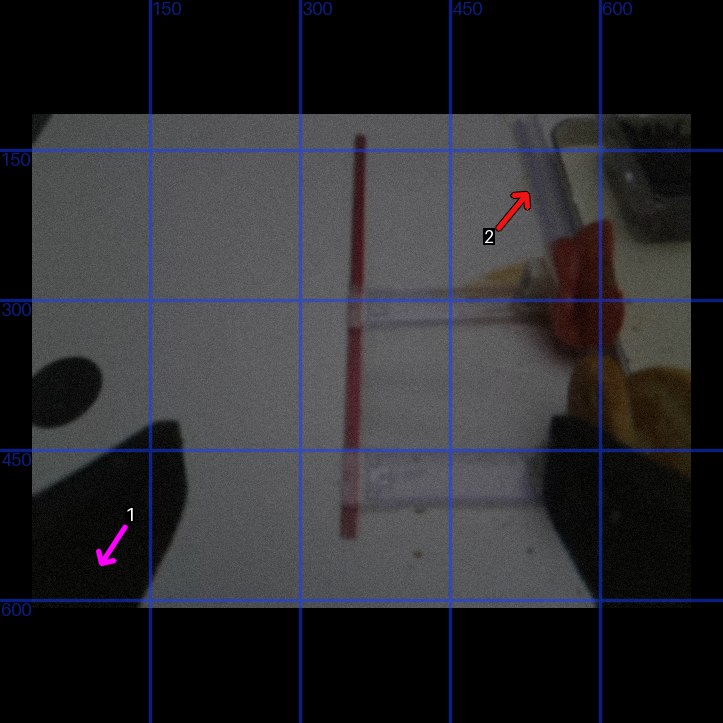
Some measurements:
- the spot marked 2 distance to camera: 468mm
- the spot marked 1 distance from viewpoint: 86mm
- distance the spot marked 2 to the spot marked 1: 461mm
